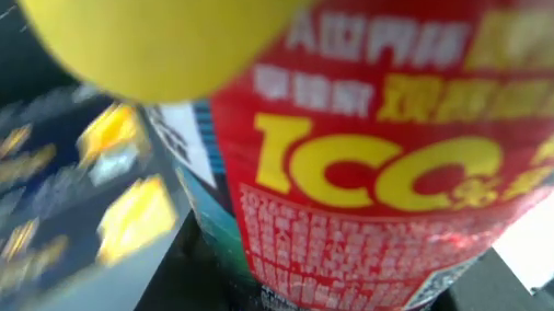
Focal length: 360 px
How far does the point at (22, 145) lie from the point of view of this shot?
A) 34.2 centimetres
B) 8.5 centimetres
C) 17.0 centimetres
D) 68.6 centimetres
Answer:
A
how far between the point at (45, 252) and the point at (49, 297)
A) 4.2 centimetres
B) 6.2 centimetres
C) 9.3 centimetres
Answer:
B
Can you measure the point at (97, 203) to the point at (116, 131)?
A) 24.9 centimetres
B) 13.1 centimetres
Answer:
B
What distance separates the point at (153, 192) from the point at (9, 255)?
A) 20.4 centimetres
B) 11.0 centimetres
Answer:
B
